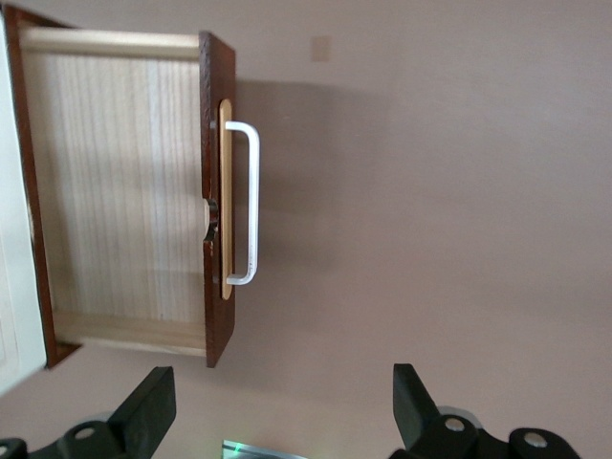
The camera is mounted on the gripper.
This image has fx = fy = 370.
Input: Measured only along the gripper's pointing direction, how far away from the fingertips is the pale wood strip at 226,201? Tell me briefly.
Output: Approx. 0.248 metres.
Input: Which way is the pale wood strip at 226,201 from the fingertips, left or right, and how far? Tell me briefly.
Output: Probably 0.075 metres to the left.
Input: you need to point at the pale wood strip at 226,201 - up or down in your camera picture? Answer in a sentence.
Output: Move the hand up.
